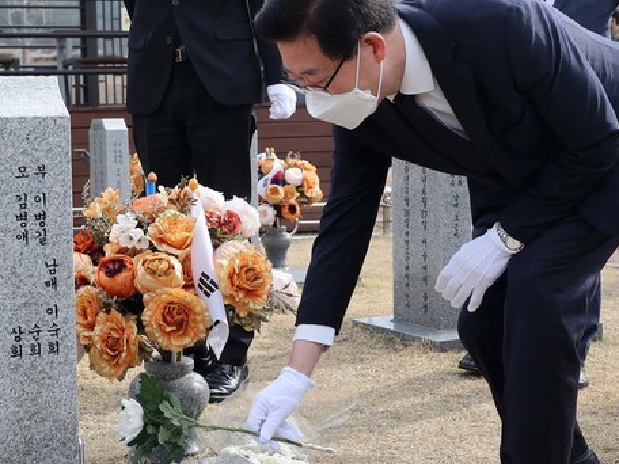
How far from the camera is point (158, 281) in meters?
2.91

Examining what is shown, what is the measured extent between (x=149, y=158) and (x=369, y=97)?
5.88 feet

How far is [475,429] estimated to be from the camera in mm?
3630

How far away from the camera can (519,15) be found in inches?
94.0

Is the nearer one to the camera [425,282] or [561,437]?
[561,437]

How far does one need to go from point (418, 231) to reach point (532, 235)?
8.65 ft

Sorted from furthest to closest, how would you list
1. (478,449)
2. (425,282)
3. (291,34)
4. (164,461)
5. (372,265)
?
(372,265) → (425,282) → (478,449) → (164,461) → (291,34)

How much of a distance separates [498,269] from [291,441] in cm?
67

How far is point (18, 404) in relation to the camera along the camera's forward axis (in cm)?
222

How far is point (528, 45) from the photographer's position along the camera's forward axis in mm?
2363

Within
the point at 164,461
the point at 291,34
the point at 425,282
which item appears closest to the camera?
the point at 291,34

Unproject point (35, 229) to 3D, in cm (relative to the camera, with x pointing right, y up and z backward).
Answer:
(-53, 0, -219)

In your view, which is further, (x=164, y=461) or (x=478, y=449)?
(x=478, y=449)

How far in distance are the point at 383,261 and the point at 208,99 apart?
4.24 metres

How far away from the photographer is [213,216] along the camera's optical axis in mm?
3248

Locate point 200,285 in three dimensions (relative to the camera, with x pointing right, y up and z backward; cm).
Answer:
(-29, -14, -298)

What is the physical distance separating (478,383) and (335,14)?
94.7 inches

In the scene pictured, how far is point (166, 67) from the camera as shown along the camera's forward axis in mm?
3873

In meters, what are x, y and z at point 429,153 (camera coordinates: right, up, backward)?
(0.27, 0.17, -2.54)

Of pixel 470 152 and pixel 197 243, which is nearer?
pixel 470 152

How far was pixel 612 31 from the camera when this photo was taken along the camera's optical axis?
4.55 metres

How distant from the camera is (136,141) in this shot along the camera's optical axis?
414 cm

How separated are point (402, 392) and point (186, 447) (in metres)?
1.45
